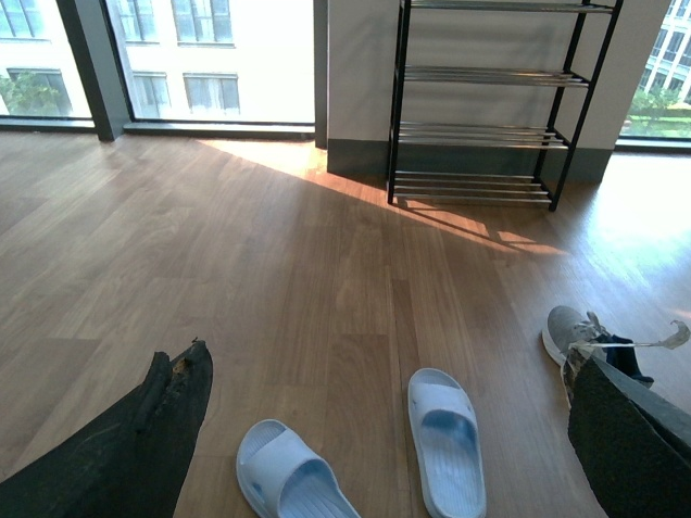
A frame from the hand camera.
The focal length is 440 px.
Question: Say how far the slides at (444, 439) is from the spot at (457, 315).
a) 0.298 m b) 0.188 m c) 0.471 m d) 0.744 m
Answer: a

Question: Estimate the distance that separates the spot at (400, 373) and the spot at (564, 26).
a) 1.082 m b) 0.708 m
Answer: a

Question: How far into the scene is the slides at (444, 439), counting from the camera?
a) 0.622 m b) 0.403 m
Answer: a

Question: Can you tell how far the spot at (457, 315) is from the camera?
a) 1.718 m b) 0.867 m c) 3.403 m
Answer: b

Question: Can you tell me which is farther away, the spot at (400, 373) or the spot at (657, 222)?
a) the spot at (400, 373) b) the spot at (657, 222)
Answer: b

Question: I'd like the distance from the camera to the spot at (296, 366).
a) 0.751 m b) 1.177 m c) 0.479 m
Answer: a

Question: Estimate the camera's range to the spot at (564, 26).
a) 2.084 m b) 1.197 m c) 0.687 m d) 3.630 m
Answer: b

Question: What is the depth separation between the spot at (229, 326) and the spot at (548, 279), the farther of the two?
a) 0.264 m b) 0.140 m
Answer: b

